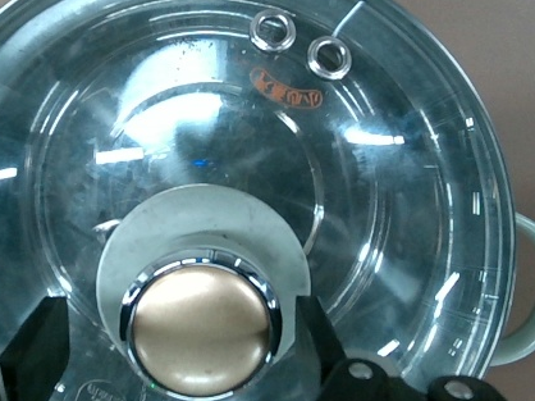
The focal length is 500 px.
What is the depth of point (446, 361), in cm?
20.5
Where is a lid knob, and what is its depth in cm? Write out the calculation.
Position in the image: (197, 320)
Edges: (150, 281), (248, 378)
Apparent size = √((248 - 150)² + (378 - 281)²) = 138 px
Actual size ≈ 3.8 cm
Depth = focal length · actual size / apparent size = 500 · 3.8 / 138 = 13.8 cm
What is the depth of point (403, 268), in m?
0.22
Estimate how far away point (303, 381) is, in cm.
13.7
